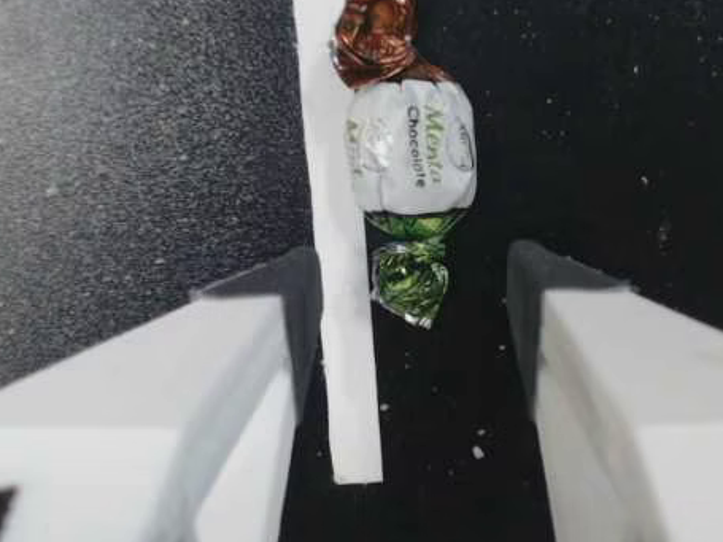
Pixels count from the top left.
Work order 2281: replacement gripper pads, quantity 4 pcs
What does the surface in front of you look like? It is a dark, mostly black surface with small pale specks and a white strip on it.
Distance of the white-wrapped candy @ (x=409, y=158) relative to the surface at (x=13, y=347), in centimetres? about 8.2cm
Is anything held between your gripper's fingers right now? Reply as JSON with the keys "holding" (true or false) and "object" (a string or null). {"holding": false, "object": null}
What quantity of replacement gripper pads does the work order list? 4 pcs
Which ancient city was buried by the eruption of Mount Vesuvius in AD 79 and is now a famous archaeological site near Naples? The city was Pompeii.
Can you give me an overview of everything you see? A wrapped sweet with a white middle, one coppery brown twisted end and one green twisted end lies partly over a white strip. My two open gripper fingers, white with dark tips, reach in from the bottom of the view. The background is dark, with a greyer, speckled area on the left.
